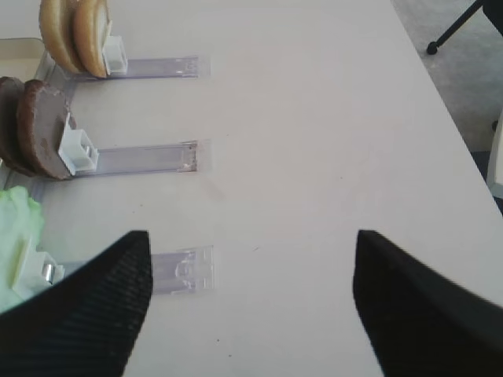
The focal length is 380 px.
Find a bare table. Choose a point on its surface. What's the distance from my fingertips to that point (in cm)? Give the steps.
Where the fingertips would meet: at (252, 255), depth ≈ 12.2 cm
Bare table: at (314, 118), depth ≈ 40.1 cm
Forward = object depth - fingertip depth = 40.1 - 12.2 = 27.9 cm
Right of the fingertips ≈ 6.4 cm
Down from the fingertips ≈ -8.6 cm
Distance = sqrt(forward^2 + right^2 + down^2) = sqrt(27.9^2 + 6.4^2 + (-8.6)^2) = 29.9 cm
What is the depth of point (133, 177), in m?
0.34
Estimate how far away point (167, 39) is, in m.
0.47
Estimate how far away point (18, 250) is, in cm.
25.0
